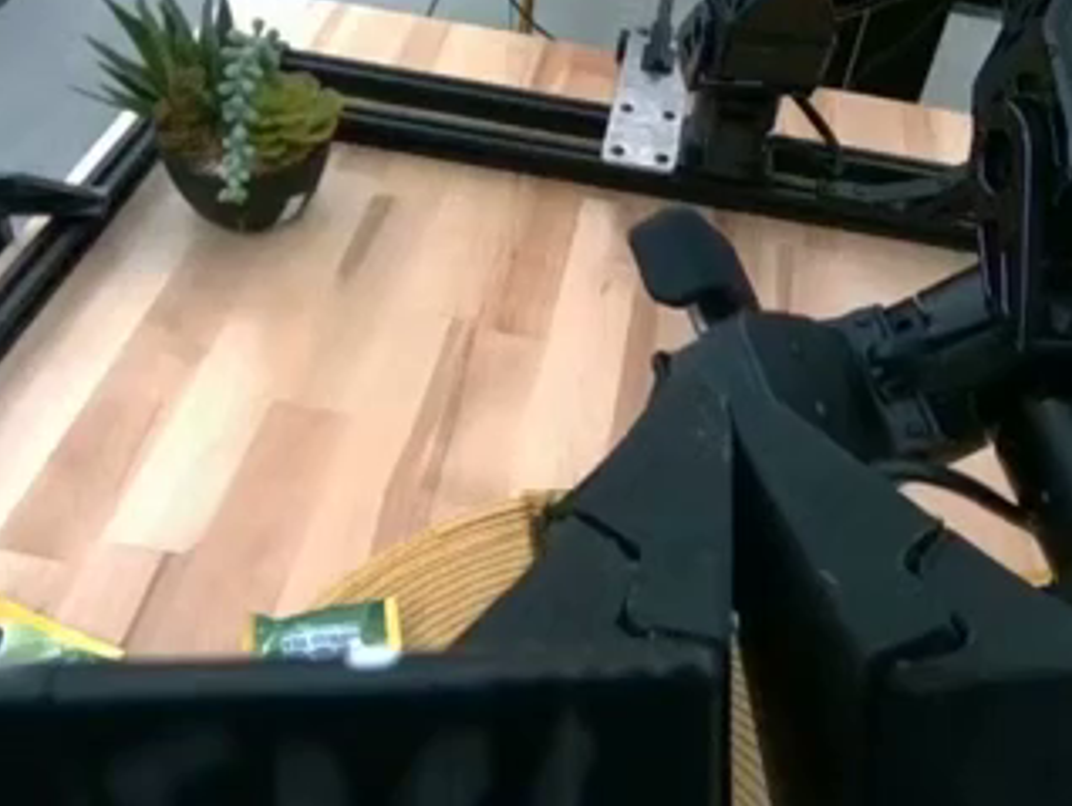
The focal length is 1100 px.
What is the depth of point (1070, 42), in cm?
30.5
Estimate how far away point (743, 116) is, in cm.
71.8
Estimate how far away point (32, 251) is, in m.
0.598
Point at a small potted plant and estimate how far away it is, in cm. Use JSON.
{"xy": [241, 116], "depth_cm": 61.3}
